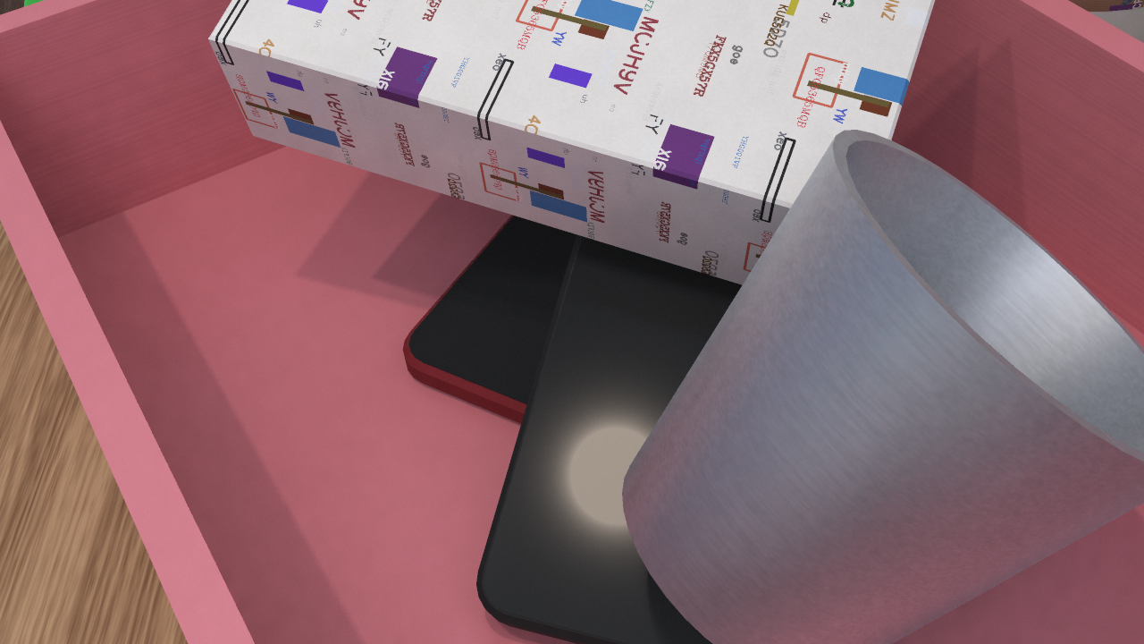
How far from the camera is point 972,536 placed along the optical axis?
203mm

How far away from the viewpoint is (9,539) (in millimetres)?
320

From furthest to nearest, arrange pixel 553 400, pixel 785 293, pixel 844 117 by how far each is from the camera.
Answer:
pixel 553 400
pixel 844 117
pixel 785 293

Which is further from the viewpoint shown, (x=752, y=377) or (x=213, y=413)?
(x=213, y=413)

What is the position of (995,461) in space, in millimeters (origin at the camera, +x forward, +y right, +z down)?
(192, 65, 21)

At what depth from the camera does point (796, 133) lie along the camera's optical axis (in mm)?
271

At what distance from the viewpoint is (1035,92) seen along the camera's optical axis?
0.337 m

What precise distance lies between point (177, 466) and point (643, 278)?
0.133 metres

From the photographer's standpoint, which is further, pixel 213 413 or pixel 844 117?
pixel 213 413

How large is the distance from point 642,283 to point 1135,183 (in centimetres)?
13.0

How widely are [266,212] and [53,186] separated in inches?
2.54

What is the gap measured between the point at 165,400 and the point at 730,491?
18.9cm

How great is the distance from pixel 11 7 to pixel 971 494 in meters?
2.471

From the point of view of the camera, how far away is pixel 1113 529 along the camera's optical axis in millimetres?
298

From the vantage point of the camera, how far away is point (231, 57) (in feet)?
0.961

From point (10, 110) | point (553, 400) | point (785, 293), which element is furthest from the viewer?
point (10, 110)

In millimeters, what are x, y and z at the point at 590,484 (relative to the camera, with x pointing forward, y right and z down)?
(290, 4, 38)

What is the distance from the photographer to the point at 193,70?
1.269 ft

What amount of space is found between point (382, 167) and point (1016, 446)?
179 mm

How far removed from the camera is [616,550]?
28.3 centimetres

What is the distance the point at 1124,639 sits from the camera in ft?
0.913

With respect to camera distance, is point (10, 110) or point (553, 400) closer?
point (553, 400)

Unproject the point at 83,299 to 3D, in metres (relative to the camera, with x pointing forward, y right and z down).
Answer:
(0.271, -0.106, -0.005)
